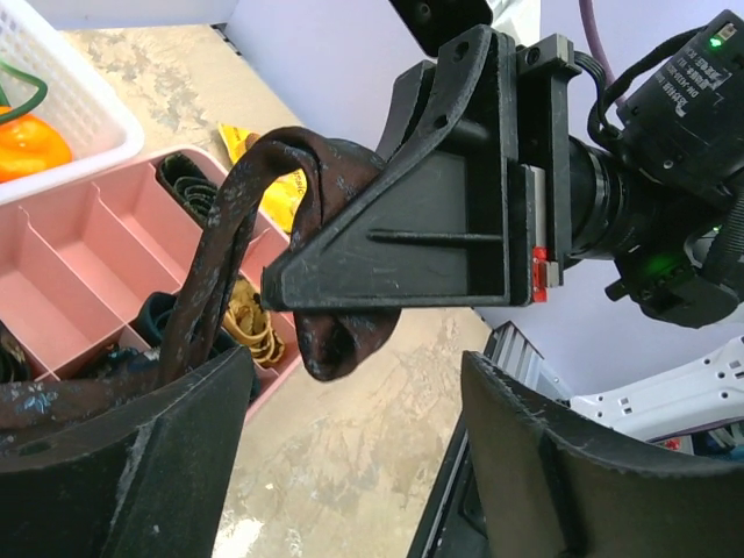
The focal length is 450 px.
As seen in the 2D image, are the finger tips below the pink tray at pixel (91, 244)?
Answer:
Yes.
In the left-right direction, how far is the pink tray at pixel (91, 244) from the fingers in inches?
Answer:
Best guess: 10.1 in to the left.
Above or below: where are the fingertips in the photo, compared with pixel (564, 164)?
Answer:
The fingertips appear below pixel (564, 164) in the photo.
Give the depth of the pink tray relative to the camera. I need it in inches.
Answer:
The depth is 16.3 in.
